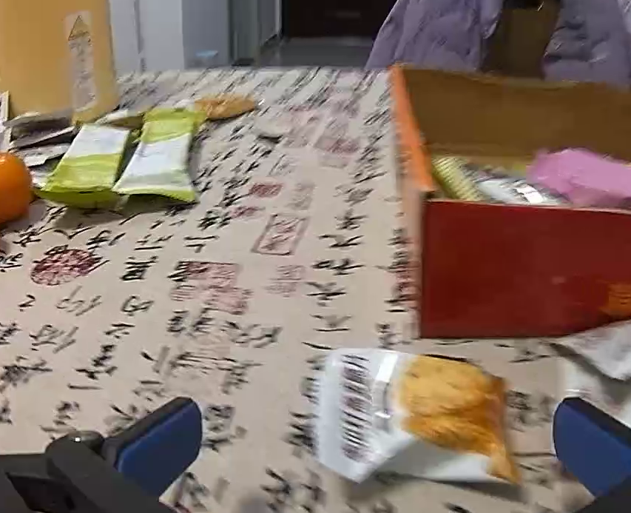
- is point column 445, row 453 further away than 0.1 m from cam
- yes
